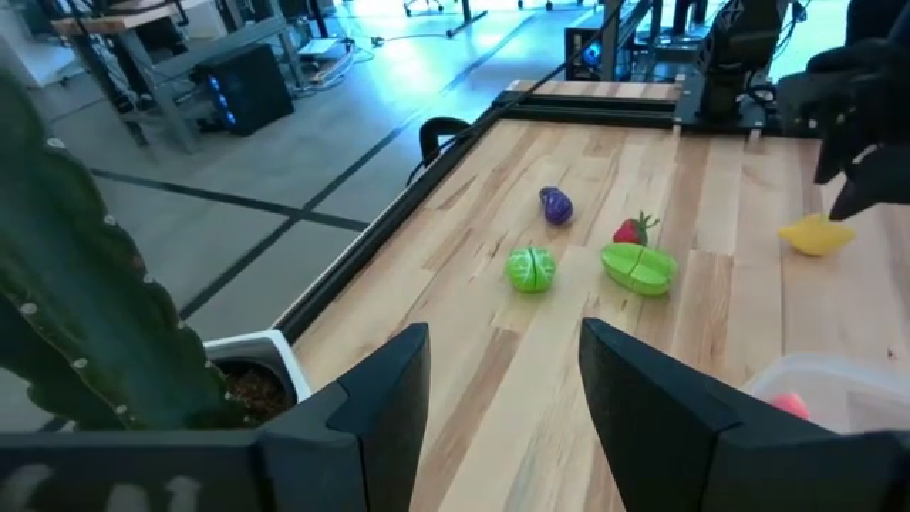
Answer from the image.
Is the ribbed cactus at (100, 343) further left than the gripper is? yes
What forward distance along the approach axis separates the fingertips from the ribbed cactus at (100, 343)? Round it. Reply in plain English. The forward distance from the fingertips along the approach axis to the ribbed cactus at (100, 343) is 0.07 metres.
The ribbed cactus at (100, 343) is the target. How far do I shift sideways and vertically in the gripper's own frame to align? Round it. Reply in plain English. To center the ribbed cactus at (100, 343) on the tool axis, the gripper moves 0.16 metres to the left and 0.04 metres down.
